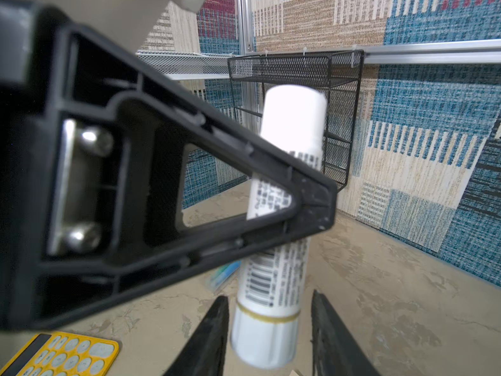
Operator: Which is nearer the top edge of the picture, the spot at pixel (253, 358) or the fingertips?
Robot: The fingertips
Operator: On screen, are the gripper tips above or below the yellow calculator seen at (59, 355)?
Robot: Above
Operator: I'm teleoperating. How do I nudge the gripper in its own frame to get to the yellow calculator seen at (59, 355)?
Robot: Left by 0.306 metres / down by 0.258 metres / forward by 0.117 metres
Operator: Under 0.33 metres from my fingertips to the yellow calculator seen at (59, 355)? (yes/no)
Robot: No
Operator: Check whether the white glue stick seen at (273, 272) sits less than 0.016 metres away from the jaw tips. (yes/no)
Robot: No
